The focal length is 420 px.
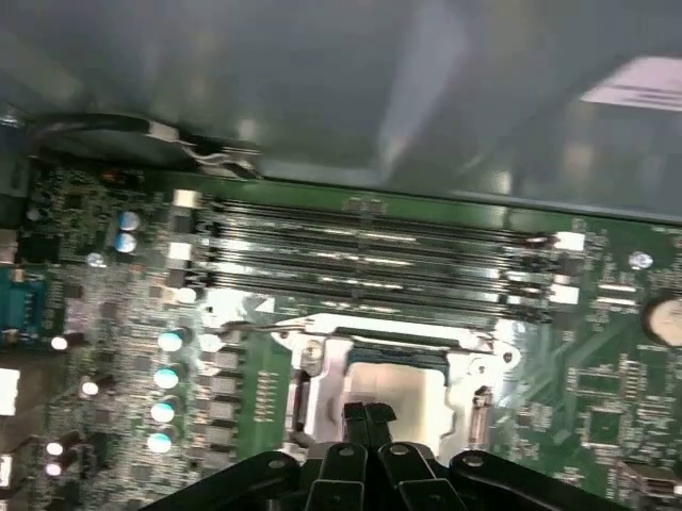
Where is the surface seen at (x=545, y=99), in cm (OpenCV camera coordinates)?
(3.9, -3.0, 7.9)

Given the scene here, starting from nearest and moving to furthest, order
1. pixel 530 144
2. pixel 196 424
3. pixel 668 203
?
pixel 530 144 → pixel 668 203 → pixel 196 424

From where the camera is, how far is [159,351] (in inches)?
6.97

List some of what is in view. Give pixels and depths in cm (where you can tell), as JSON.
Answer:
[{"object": "silver cpu cover", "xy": [320, 373], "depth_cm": 17.2}, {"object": "thin wire locking lever", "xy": [256, 328]}, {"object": "grey case wall", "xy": [320, 85], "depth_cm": 8.9}]

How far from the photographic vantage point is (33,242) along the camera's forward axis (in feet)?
0.535

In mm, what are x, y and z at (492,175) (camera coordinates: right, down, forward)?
(51, -28, 140)

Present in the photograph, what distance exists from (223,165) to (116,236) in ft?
0.171

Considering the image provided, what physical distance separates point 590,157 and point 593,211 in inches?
3.01

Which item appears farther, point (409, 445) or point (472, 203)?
point (472, 203)

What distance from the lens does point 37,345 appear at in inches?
6.86

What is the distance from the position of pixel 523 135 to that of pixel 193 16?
0.244 ft

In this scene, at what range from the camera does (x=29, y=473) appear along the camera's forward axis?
0.566ft

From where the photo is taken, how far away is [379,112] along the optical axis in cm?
9.9

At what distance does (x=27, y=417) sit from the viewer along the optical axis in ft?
0.541

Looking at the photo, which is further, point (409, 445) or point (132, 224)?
point (132, 224)

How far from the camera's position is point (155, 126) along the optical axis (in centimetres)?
13.1

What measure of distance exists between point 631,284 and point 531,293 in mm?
45

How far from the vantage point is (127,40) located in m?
0.080
